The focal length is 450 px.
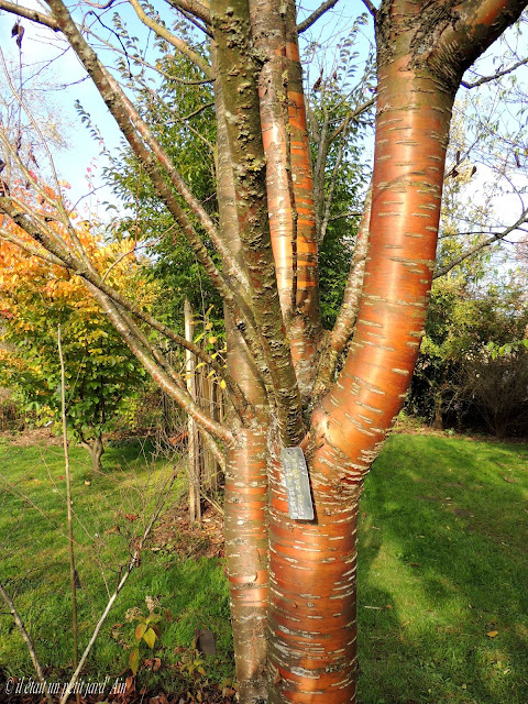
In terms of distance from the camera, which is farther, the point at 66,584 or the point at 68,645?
the point at 66,584

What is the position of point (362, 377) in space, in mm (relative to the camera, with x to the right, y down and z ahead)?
(250, 66, 1140)

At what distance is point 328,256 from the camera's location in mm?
6520

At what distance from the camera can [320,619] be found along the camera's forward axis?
1246 mm

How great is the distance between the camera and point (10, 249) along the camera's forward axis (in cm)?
515

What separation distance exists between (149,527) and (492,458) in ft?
22.8

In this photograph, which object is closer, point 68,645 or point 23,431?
point 68,645

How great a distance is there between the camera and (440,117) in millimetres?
1067

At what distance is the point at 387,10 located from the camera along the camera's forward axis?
1062 millimetres

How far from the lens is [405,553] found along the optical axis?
4.35m

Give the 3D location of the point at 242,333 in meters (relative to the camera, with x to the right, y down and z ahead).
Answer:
(-0.06, -0.05, 1.26)

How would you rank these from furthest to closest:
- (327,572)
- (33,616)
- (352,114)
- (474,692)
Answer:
(33,616) > (474,692) > (352,114) > (327,572)

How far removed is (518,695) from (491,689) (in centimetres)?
14

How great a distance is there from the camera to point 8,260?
5.44m

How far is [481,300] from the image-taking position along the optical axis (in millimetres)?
9516

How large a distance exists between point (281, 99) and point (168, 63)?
4829 millimetres

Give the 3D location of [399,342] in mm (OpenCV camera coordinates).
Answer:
(333, -23, 1101)

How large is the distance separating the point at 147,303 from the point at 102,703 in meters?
5.70

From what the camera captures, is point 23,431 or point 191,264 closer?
point 191,264

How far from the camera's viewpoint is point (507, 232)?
5.52 feet

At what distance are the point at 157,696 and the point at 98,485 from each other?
3.66 meters

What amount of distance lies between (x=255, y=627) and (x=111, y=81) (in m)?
1.77

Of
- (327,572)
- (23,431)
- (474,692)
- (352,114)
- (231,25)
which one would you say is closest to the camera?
(231,25)
